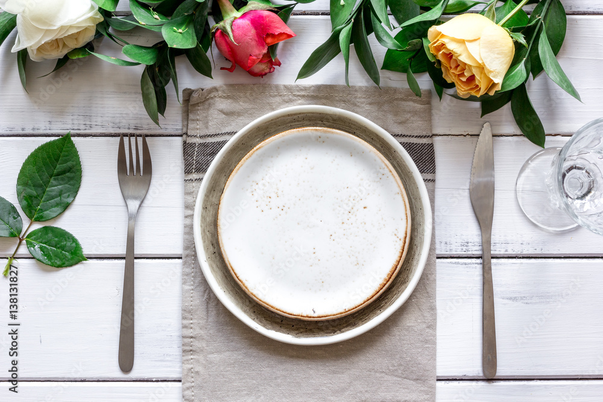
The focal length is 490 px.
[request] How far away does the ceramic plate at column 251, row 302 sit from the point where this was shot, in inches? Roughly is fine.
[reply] 17
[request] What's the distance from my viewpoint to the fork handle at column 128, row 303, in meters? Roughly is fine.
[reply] 0.44
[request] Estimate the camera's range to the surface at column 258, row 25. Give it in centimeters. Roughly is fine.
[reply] 41
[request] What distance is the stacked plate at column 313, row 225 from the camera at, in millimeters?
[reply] 440
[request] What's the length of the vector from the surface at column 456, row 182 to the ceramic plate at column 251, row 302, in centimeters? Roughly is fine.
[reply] 22
